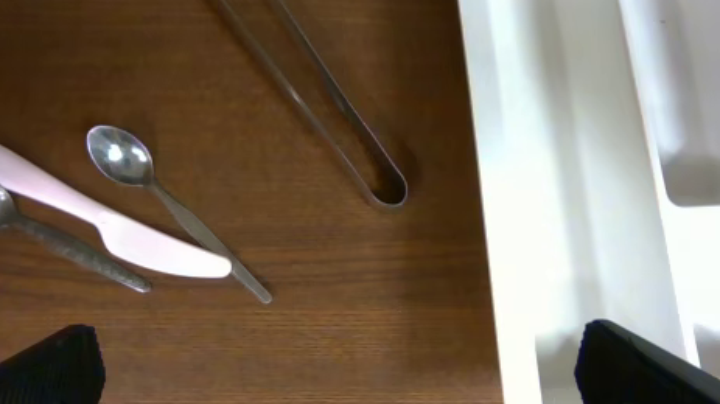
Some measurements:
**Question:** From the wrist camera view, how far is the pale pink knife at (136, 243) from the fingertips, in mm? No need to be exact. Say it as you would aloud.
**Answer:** two hundred twenty-four millimetres

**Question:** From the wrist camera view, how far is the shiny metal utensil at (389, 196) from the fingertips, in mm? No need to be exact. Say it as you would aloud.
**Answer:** two hundred seven millimetres

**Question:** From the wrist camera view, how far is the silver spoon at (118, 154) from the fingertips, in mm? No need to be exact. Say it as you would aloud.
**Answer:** two hundred twenty-nine millimetres

